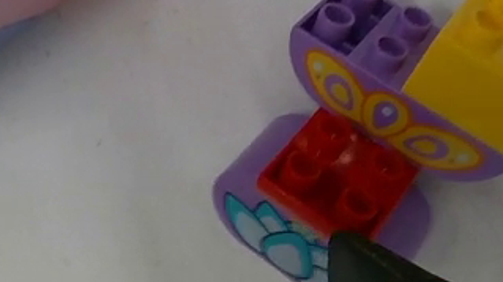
[request] Please say whether the red brick located at <344, 166> is too wide for gripper fingers that open to 60mm. Write 1 for yes and 0 for no.
[reply] 0
[request] For a robot that picked up the purple brick located at <368, 29>, which way would it carry it to reach the yellow brick located at <502, 60>, left or right in the frame?
[reply] right
[request] Measured against the red brick located at <344, 166>, does the yellow brick located at <502, 60> sit left or right in the frame?
[reply] right
